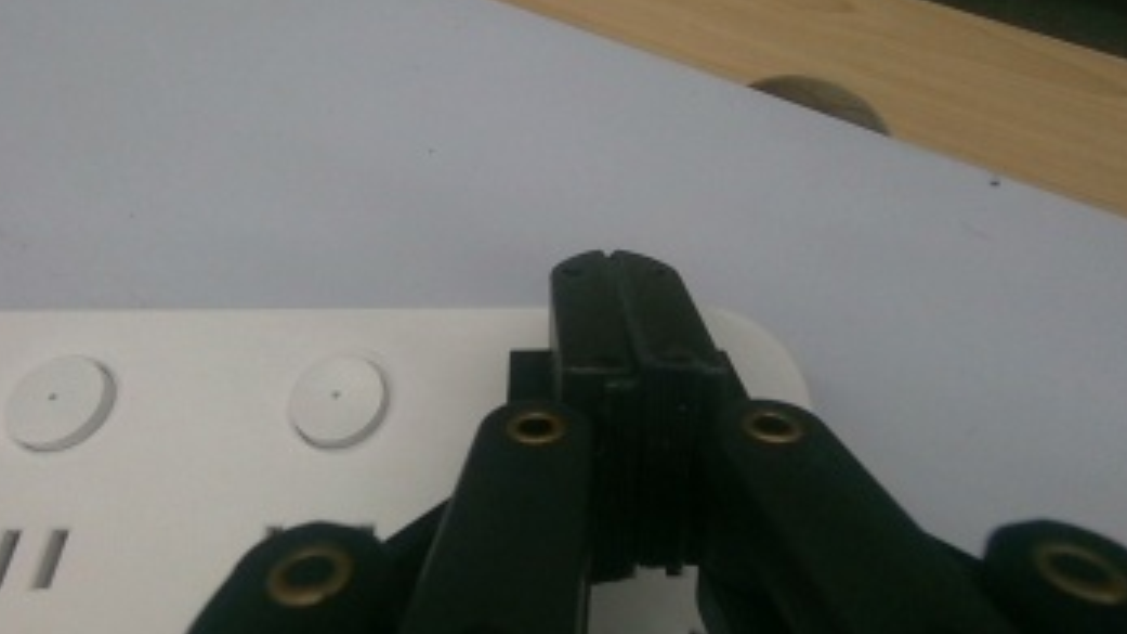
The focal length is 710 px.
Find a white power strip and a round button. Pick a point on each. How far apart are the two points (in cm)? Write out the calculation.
White power strip: pixel (86, 450), depth ≈ 10.3 cm
Round button: pixel (60, 401), depth ≈ 10.6 cm
Difference across the image ≈ 0.9 cm
Depth difference = 10.6 - 10.3 = 0.3 cm
Straight-line distance = √(difference across the image² + depth difference²) = √(0.9² + 0.3²) = 0.9 cm
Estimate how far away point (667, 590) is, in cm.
8.0
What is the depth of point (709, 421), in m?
0.07
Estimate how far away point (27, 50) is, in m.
0.20
